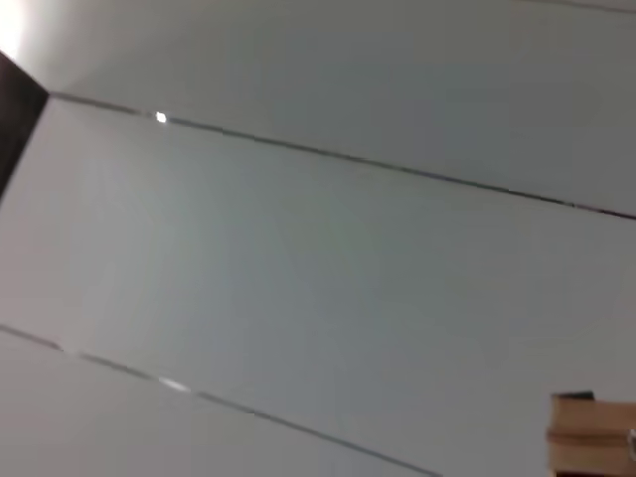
How far is the spot at pixel <120, 376> from where the picture was taken? Use a full sentence.
Answer: The spot at pixel <120, 376> is at a depth of 87.6 cm.
What distance separates the spot at pixel <103, 39> from the spot at pixel <316, 282>? Use a full sentence.
Answer: A string stretched from the spot at pixel <103, 39> to the spot at pixel <316, 282> would measure 43.6 cm.
Seen from the camera, which is farther off, the spot at pixel <328, 36> or the spot at pixel <316, 282>? Use a full sentence.
Answer: Of the spot at pixel <328, 36> and the spot at pixel <316, 282>, the camera is farther from the spot at pixel <316, 282>.
the depth at the spot at pixel <103, 39>? Use a full sentence.
Answer: From the viewpoint of this photo, the spot at pixel <103, 39> is 80.7 cm away.
Based on this photo, what's the distance between the spot at pixel <119, 385> and the spot at pixel <120, 376>? Use a full sentence.
Answer: The vector from the spot at pixel <119, 385> to the spot at pixel <120, 376> has a length of 1.3 cm.
Looking at this photo, what's the depth of the spot at pixel <452, 428>? Use a full sentence.
Answer: Along the camera's viewing axis, the spot at pixel <452, 428> is 77.8 cm out.
